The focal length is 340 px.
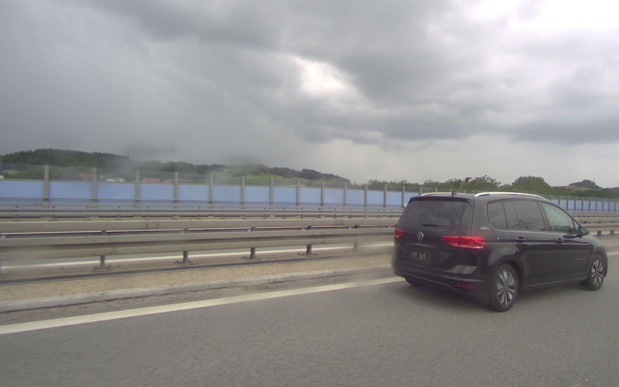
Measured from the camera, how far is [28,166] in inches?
675

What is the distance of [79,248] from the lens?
546cm

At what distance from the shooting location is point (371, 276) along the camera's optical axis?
3.84 m

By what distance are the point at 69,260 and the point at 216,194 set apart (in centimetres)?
1475

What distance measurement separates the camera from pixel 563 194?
42.6m

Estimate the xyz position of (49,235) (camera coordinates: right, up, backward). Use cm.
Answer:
(-392, -61, -530)

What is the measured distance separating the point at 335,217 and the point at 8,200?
17244mm

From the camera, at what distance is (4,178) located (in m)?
16.8

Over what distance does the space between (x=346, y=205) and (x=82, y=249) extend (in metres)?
20.3

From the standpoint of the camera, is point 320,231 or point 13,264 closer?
point 320,231

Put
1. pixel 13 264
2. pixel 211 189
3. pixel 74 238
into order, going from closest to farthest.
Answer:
pixel 74 238
pixel 13 264
pixel 211 189

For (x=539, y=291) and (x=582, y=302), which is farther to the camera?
(x=539, y=291)

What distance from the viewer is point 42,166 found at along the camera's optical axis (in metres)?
17.3

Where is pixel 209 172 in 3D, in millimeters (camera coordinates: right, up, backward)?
(-6093, 1230, -21226)

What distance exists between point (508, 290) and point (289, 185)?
64.9 ft

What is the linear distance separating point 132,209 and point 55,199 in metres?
3.26

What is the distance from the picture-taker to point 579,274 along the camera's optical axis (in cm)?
715

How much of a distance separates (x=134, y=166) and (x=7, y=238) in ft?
50.2

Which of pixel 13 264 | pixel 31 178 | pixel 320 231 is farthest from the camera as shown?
pixel 31 178

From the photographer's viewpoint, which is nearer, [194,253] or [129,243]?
[129,243]

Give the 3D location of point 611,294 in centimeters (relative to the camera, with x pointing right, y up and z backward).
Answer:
(509, -163, -561)

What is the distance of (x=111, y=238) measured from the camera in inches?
224

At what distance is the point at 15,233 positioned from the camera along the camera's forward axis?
18.5ft
